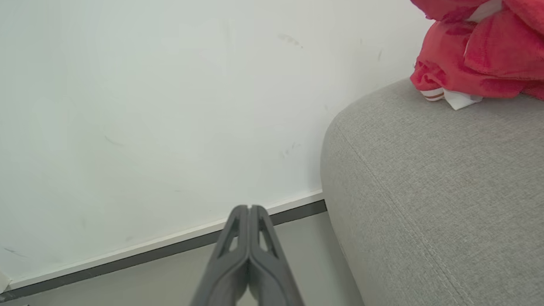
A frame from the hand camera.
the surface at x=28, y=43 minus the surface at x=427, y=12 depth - 7.4 inches
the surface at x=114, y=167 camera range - 25.3 inches
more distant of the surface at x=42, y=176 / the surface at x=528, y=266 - The surface at x=42, y=176
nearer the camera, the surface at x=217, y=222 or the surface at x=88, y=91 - The surface at x=88, y=91
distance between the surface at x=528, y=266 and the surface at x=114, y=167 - 27.9 inches
